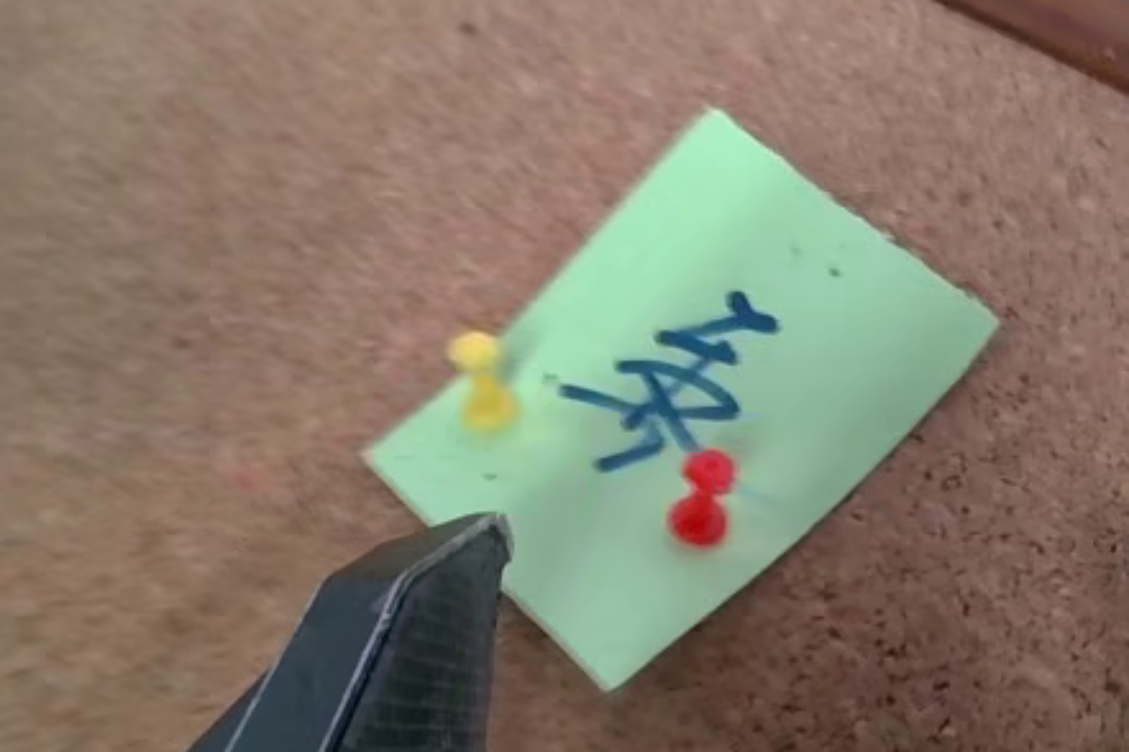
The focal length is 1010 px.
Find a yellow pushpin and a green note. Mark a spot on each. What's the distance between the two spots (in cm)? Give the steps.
Yellow pushpin: pixel (477, 354), depth ~ 13.3 cm
Green note: pixel (869, 341), depth ~ 14.1 cm
Gap across the image ~ 5.3 cm
Depth gap = 14.1 - 13.3 = 0.8 cm
Total distance = sqrt(gap across the image**2 + depth gap**2) = sqrt(5.3**2 + 0.8**2) = 5.4 cm
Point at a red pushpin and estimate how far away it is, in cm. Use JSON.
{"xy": [697, 520], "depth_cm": 12.7}
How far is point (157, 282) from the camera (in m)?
0.158
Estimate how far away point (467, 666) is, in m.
0.089
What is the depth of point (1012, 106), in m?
0.163
